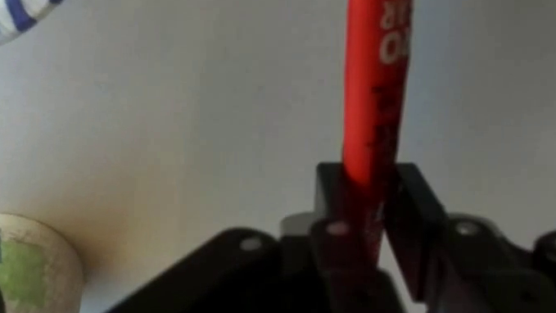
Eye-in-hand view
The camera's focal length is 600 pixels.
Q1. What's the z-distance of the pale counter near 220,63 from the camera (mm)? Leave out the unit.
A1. 194

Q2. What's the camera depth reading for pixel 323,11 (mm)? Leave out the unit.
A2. 185

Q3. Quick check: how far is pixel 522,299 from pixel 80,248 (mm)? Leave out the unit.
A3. 184

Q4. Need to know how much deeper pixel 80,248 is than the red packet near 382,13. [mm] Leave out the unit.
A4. 113

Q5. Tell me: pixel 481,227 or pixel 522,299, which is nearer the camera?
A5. pixel 522,299

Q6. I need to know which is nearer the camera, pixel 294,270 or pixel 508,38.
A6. pixel 294,270

